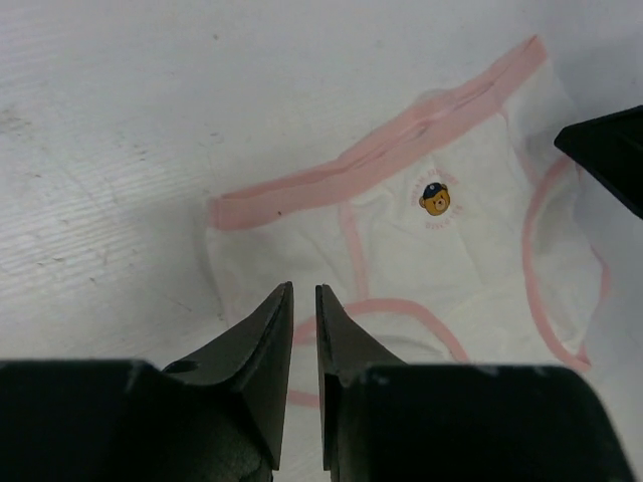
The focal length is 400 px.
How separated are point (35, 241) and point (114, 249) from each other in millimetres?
33

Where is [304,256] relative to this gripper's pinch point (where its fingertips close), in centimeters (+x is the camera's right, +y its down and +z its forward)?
(-0.3, -1.1, 8.0)

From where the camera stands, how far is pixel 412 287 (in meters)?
0.259

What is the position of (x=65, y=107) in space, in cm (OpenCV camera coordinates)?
(-11.8, -6.4, 18.2)

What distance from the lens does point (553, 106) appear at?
11.78 inches

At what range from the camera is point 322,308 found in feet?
0.376

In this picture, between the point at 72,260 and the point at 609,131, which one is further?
the point at 609,131

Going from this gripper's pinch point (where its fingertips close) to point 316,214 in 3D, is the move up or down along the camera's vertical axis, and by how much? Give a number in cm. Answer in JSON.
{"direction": "up", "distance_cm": 3.5}

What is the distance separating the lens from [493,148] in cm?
27.9

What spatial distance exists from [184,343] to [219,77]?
0.141 metres

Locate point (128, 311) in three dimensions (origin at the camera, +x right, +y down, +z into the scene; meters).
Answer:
(-0.096, 0.033, 0.196)

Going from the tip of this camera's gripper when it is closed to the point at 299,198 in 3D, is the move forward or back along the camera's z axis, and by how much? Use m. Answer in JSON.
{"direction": "forward", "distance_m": 0.078}

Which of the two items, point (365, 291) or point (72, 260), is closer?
point (72, 260)

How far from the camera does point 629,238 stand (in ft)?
1.118

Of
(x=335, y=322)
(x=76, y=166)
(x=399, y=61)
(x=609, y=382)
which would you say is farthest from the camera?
(x=609, y=382)

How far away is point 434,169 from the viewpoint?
0.855 ft

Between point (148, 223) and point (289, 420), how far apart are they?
13.7 centimetres

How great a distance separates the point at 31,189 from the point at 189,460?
0.600 ft

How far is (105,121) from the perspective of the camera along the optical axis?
0.188 metres

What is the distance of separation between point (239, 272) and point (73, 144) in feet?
0.330

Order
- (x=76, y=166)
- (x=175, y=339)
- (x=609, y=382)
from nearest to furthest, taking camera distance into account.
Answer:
1. (x=76, y=166)
2. (x=175, y=339)
3. (x=609, y=382)

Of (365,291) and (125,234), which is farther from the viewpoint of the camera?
(365,291)

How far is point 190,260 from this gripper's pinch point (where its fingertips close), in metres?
0.085

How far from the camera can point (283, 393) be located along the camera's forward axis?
11.8cm

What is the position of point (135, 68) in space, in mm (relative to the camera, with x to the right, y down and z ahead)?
(-90, -87, 192)

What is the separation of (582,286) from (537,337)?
0.063m

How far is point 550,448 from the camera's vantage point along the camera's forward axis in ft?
0.095
